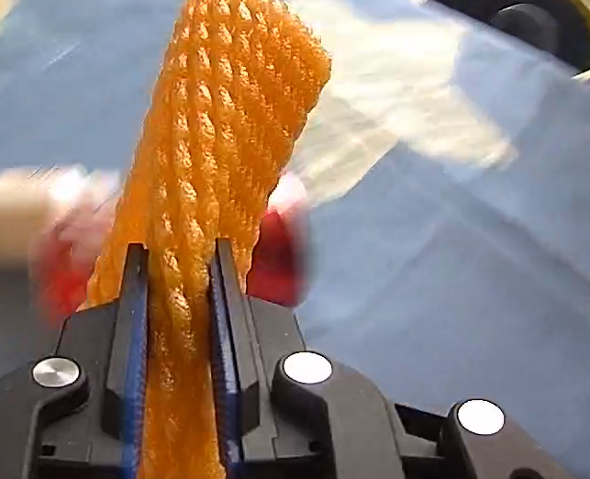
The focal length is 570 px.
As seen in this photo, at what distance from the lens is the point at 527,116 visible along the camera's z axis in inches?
14.69

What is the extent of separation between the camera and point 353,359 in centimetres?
27.5

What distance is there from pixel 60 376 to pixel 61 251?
159 millimetres

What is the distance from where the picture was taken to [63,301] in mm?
211

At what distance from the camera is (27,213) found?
9.90 inches

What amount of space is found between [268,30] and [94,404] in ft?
0.32

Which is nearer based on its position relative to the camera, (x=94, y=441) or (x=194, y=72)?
(x=94, y=441)

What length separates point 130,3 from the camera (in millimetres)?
408

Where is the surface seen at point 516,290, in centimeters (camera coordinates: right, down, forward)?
(12.4, 3.2, 30.0)

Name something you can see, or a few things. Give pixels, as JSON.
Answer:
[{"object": "orange foam net", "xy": [221, 147]}]

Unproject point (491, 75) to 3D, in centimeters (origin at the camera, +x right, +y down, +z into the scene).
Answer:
(15.1, -11.3, 39.3)

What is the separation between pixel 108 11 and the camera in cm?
40.0

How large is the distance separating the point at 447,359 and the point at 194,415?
0.20 metres

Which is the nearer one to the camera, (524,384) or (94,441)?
(94,441)

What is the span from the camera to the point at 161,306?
104mm

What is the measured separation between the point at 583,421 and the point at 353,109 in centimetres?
24.0

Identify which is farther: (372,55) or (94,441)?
(372,55)

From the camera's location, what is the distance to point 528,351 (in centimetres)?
28.1
